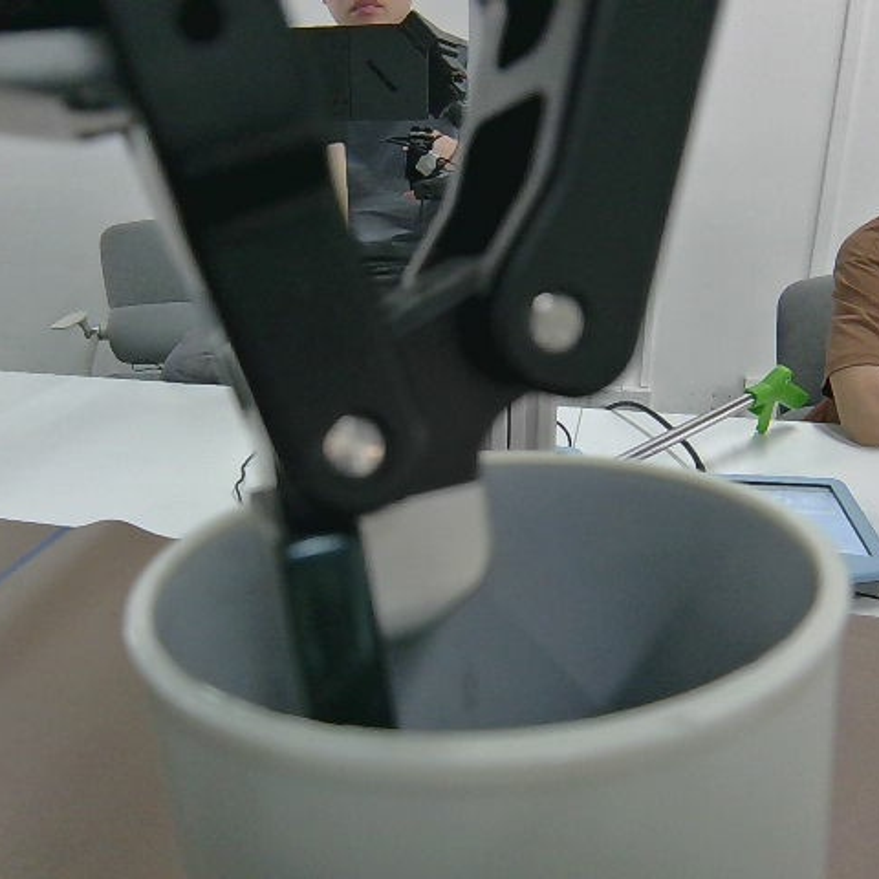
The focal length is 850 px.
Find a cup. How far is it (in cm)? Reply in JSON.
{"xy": [674, 770], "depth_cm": 7.7}
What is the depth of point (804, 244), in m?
2.281
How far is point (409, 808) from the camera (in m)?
0.074
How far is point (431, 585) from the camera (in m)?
0.099
